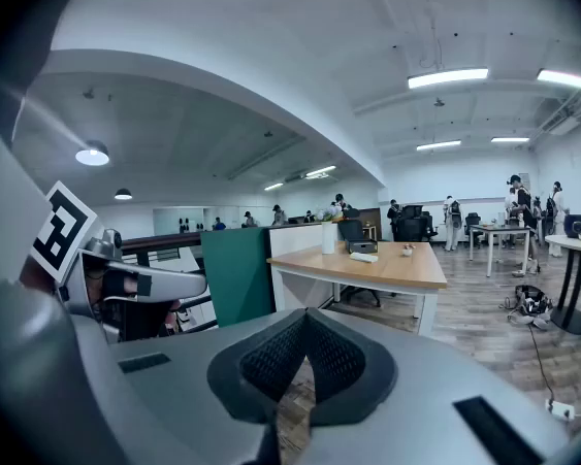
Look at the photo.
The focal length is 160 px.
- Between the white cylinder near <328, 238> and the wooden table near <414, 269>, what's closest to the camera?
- That would be the wooden table.
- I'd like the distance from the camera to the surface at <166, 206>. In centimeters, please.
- 481.1cm from the camera.
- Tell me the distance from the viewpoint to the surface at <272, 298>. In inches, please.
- Maybe 45.3in.
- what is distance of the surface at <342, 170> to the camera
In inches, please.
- Approximately 217.6in.
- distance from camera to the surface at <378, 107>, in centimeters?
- That's 249.1cm.
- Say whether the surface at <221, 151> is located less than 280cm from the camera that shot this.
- No
